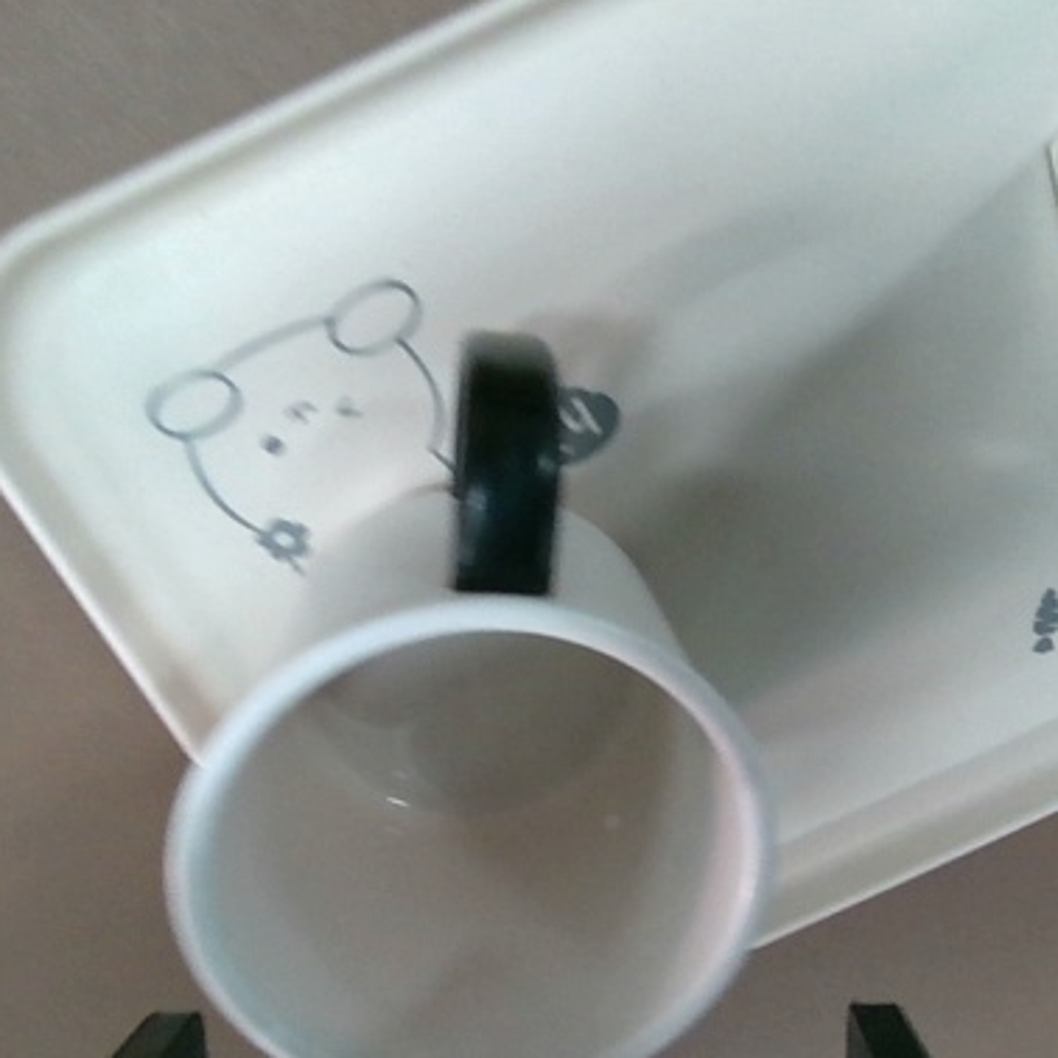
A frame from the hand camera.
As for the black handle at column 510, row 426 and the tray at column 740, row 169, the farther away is the tray.
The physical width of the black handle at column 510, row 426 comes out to 1.5 cm.
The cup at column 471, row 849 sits 25.0 cm from the camera.
